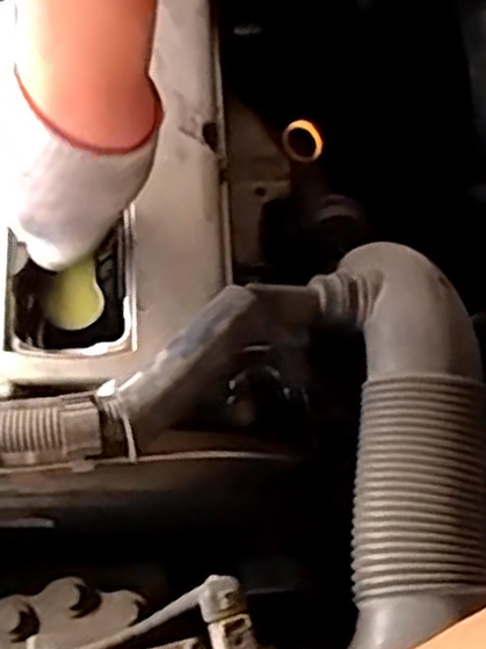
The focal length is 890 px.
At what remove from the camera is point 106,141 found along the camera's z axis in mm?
457

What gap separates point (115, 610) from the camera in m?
0.596

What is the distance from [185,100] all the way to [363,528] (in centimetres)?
31.5

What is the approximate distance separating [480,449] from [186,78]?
0.323 metres

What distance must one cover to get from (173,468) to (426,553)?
0.485ft

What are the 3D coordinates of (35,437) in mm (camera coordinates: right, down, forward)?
(-112, 61, 484)

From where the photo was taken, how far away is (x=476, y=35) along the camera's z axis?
813 mm

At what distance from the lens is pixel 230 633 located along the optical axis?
0.445 m

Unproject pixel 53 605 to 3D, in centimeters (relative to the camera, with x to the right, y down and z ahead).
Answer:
(-12.7, 18.9, 59.9)

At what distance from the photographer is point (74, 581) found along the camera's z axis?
1.963 ft

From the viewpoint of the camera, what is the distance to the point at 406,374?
50.3cm

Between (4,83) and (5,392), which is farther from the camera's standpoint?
(4,83)

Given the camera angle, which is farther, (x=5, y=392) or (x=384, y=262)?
(x=384, y=262)

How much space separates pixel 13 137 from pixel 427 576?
36.7 centimetres

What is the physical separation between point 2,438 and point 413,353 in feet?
0.761

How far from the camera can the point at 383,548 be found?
0.481 m

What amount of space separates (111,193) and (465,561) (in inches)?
10.68

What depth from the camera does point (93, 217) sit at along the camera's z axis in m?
0.484

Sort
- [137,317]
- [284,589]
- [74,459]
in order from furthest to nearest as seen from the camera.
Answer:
1. [284,589]
2. [137,317]
3. [74,459]

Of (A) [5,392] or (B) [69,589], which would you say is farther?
(B) [69,589]

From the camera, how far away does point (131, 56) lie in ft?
1.440

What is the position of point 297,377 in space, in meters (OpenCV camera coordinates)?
(0.033, 0.032, 0.534)

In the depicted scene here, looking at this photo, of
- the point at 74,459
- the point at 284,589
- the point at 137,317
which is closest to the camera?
the point at 74,459
